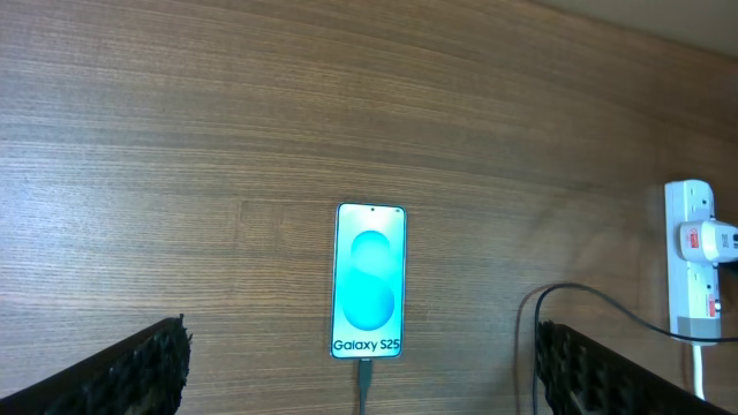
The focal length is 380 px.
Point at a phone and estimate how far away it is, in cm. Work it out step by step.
Pixel: (367, 322)
Endpoints: (366, 358), (372, 206)
Size in the image = √((372 - 366)² + (358 - 206)²) = 152 px
Real size ≈ 14.4 cm
Depth = focal length · real size / size in the image = 380 · 14.4 / 152 = 36.0 cm
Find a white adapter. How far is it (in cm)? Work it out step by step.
Pixel: (695, 232)
Endpoints: (701, 181), (701, 337)
Size in the image = 337 - 181 = 156 px
Real size ≈ 19.7 cm
Depth = focal length · real size / size in the image = 380 · 19.7 / 156 = 48.0 cm
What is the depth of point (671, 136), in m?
0.516
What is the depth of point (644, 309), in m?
0.463
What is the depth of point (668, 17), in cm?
50.5
